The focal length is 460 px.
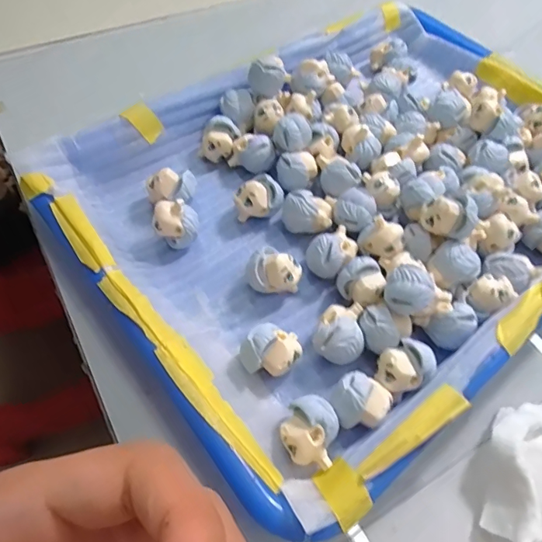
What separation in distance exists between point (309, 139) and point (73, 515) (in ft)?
0.778

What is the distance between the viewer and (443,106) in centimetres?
29.9

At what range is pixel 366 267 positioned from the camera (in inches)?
9.25

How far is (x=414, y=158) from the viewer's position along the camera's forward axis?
0.287 metres

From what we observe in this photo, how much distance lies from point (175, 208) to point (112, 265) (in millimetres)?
46

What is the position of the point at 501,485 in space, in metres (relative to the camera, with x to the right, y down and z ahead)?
(0.096, 0.090, 0.192)

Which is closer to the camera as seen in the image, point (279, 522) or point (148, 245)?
point (279, 522)

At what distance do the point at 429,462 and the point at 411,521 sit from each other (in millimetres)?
27

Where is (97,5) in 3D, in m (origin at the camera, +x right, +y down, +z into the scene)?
(-0.214, -0.329, 0.568)

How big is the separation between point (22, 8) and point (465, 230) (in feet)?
1.803

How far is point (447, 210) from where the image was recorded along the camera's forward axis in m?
0.236

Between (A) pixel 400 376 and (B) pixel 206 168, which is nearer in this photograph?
(A) pixel 400 376

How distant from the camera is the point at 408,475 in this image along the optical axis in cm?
20.6

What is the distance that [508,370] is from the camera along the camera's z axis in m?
0.234

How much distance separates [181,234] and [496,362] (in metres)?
0.167

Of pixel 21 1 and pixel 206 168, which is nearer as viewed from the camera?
pixel 206 168

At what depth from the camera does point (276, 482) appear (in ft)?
0.583

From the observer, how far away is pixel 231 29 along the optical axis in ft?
1.453

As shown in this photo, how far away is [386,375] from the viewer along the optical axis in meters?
0.210

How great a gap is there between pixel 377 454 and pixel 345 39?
0.301 meters

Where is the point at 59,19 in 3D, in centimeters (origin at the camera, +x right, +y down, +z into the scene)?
(-25.8, -30.7, 56.1)

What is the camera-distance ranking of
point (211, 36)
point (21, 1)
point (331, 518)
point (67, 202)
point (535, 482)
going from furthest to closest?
point (21, 1) > point (211, 36) > point (67, 202) > point (535, 482) > point (331, 518)

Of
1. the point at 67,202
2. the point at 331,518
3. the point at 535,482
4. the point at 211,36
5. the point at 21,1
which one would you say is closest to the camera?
the point at 331,518
